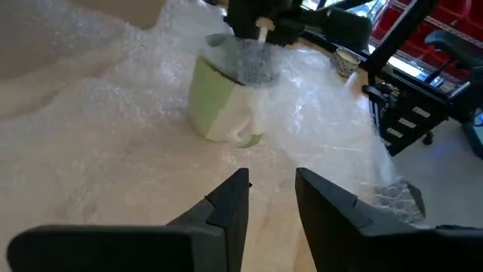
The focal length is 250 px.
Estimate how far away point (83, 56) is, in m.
0.328
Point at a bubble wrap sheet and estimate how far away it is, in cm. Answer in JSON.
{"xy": [106, 159], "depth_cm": 24.8}
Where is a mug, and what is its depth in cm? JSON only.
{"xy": [344, 60], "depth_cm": 54.0}
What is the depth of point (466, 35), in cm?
212.7
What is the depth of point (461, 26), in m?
2.105
